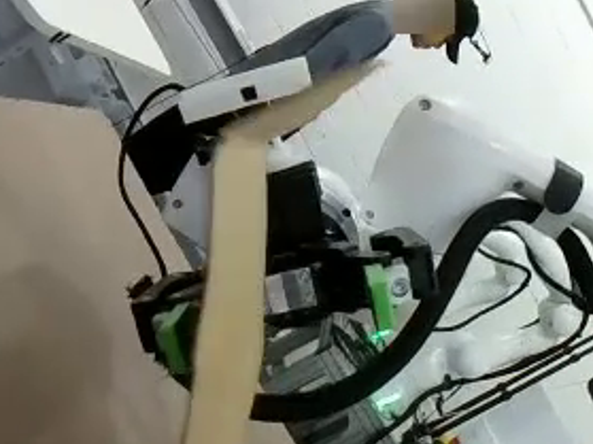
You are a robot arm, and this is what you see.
Point column 205, row 130 or point column 64, row 79: which one is farther away from the camera?
Point column 64, row 79

Point column 574, row 28 or point column 18, row 415: which one is farther away from the camera?
Point column 574, row 28

Point column 402, row 251 or point column 485, row 396: which one is farther away from the camera?
Point column 485, row 396

how far between point column 18, row 415 and point column 205, row 130
Give it in metres.
Roughly 0.20 meters

How far do you reckon point column 574, row 28 is from point column 402, row 251? Give it in metres.
Roughly 3.81 meters

